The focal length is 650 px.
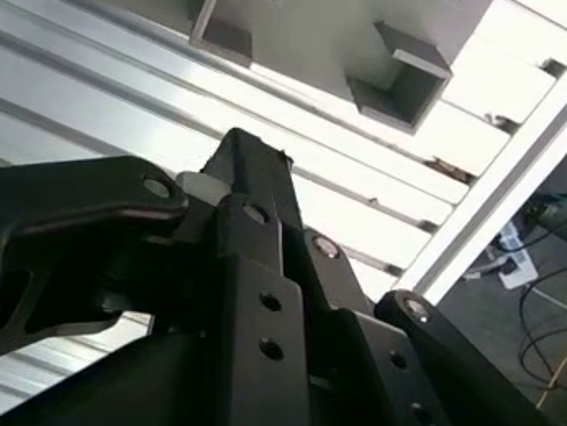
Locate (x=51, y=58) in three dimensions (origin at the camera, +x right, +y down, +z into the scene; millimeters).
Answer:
(-130, -87, 352)

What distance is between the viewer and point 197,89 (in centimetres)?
37.1

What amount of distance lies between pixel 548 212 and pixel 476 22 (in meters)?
1.123

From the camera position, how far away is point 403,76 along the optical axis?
360mm

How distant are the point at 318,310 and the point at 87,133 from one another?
30.0 cm

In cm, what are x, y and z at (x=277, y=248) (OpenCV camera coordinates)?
(-0.1, 0.6, 11.9)

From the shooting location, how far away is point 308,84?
0.365 metres

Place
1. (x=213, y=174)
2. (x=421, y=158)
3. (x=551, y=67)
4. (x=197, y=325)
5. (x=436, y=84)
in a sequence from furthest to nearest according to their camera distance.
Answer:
1. (x=421, y=158)
2. (x=551, y=67)
3. (x=436, y=84)
4. (x=213, y=174)
5. (x=197, y=325)

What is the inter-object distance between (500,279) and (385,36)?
127.5cm

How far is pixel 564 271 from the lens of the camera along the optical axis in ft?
4.901

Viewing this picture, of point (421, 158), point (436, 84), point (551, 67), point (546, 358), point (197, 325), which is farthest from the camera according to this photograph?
point (546, 358)

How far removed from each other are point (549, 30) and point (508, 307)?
1.295m

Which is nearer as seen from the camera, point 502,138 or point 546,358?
point 502,138

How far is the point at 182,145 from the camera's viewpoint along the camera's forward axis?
388 millimetres

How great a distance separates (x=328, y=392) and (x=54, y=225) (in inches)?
1.88

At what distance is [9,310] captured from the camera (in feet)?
0.308

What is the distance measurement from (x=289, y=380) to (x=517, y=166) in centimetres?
36.3

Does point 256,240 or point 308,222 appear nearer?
point 256,240

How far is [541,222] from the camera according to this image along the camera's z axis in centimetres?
138.9

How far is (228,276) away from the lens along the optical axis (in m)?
0.098

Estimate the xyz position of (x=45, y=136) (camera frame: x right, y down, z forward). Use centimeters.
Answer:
(-14.4, -4.6, 37.7)

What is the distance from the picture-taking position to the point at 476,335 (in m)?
1.610

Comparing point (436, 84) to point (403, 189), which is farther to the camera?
point (403, 189)
